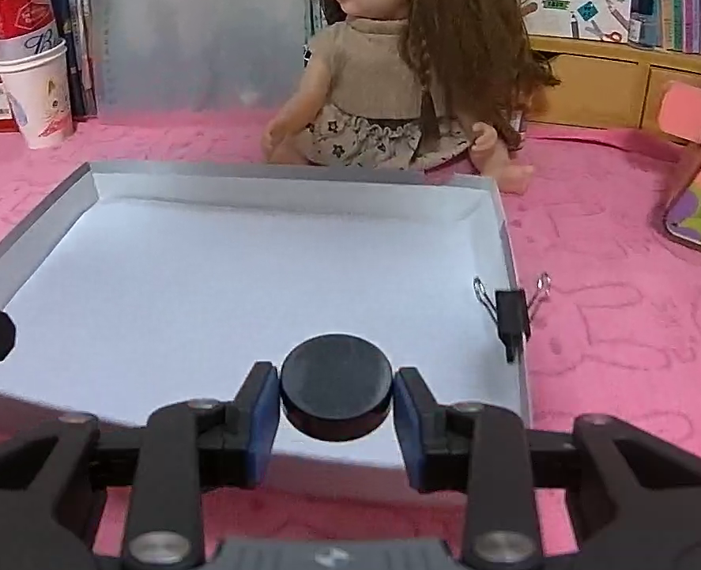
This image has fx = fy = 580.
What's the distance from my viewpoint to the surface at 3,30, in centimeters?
43.7 cm
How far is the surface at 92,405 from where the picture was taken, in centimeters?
26.8 cm
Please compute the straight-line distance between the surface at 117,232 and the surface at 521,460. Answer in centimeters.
36.6 cm
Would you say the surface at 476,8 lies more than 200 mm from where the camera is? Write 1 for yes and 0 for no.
1
